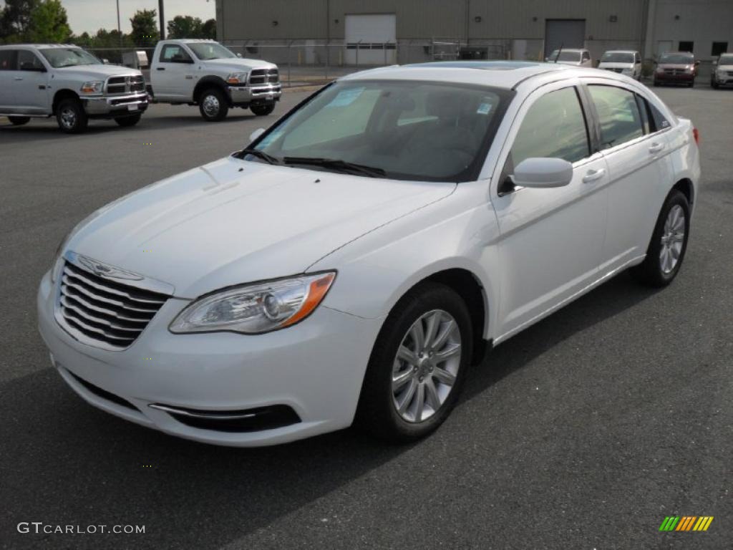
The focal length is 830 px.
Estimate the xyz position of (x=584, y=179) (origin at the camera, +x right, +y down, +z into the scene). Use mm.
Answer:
(1228, -539, 4660)

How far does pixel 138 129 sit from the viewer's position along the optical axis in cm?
1855

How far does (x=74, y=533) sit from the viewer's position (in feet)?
10.1

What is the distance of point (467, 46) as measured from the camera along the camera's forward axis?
56844mm

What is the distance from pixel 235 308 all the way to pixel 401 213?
0.91 meters

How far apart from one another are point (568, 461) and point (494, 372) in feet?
3.32

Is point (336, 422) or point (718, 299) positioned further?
point (718, 299)

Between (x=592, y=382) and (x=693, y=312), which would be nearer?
(x=592, y=382)

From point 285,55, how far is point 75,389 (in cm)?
6180

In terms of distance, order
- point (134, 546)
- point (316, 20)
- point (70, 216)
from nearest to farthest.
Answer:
1. point (134, 546)
2. point (70, 216)
3. point (316, 20)

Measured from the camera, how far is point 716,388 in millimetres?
4355

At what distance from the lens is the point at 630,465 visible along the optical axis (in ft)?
11.7

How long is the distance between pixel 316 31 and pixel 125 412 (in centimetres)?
6328

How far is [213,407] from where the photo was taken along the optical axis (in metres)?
3.12

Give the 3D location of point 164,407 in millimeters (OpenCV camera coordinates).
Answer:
(-777, 512, 3189)

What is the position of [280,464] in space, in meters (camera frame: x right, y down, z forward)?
(-0.37, 0.82, 3.58)

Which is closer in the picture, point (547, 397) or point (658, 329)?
point (547, 397)

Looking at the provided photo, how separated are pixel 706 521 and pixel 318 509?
4.90 feet

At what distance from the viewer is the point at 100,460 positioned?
3.59 metres

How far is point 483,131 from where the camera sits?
428 centimetres

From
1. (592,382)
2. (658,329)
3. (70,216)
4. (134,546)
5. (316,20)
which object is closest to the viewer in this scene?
(134,546)

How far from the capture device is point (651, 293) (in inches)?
234

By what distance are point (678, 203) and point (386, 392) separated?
338 centimetres
